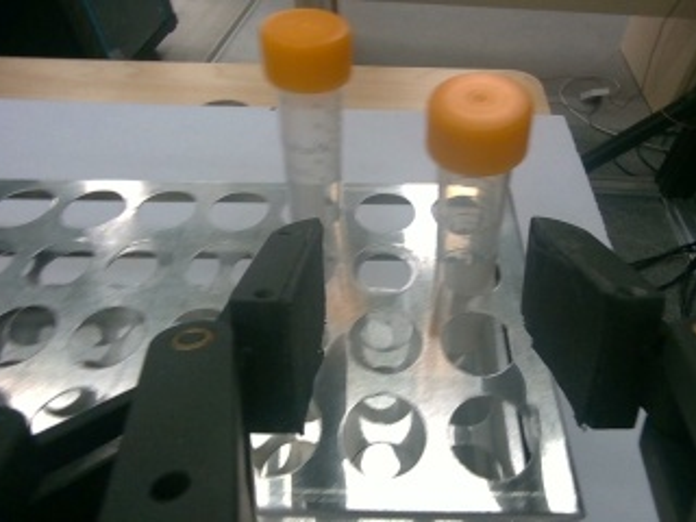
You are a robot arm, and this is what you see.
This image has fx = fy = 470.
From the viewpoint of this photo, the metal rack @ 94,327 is 12.7 cm away.
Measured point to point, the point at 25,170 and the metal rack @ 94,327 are 22.0 cm apart.
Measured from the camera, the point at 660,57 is 144.6 cm away.
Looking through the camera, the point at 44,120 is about 33.0 cm away.
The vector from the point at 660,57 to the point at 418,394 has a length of 181.1 cm.
